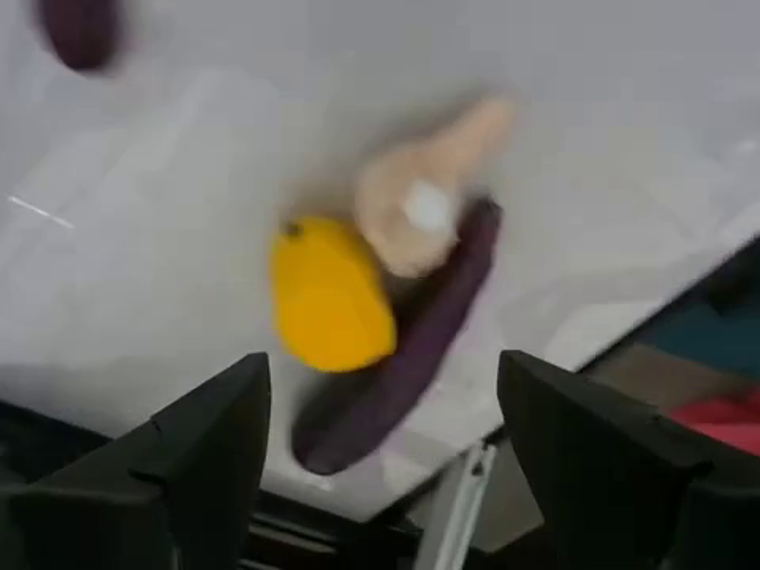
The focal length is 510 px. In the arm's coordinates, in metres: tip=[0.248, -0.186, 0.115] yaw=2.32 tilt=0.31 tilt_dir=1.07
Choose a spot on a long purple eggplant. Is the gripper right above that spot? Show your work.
Long purple eggplant: pixel (402, 352)
Where the gripper would land: (330, 166)
Offset right in the image ≈ 0.027 m
Offset up in the image ≈ -0.071 m
Image right, in the arm's axes = (cos(yaw), sin(yaw)) = (cos(2.32), sin(2.32)) = (-0.681, 0.732)
Image up, in the arm's axes = (-sin(yaw), cos(yaw)) = (-0.732, -0.681)
Move = offset right * image right + offset up * image up = 0.027 * (-0.681, 0.732) + (-0.071) * (-0.732, -0.681) = (0.034, 0.068) m
Goal = tip + move = (0.248, -0.186) + (0.034, 0.068) = (0.282, -0.118) m
Length of the move = sqrt(0.034^2 + 0.068^2) = 0.076 m
Lined up (within 0.02 m)? 0.076 >= 0.02, so no
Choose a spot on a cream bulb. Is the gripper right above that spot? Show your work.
Cream bulb: pixel (421, 198)
Where the gripper would land: (330, 166)
Offset right in the image ≈ 0.026 m
Offset up in the image ≈ 0.003 m
Image right, in the arm's axes = (cos(yaw), sin(yaw)) = (cos(2.32), sin(2.32)) = (-0.681, 0.732)
Image up, in the arm's axes = (-sin(yaw), cos(yaw)) = (-0.732, -0.681)
Move = offset right * image right + offset up * image up = 0.026 * (-0.681, 0.732) + 0.003 * (-0.732, -0.681) = (-0.020, 0.017) m
Goal = tip + move = (0.248, -0.186) + (-0.020, 0.017) = (0.228, -0.169) m
Length of the move = sqrt((-0.020)^2 + 0.017^2) = 0.026 m
Lined up (within 0.02 m)? 0.026 >= 0.02, so no
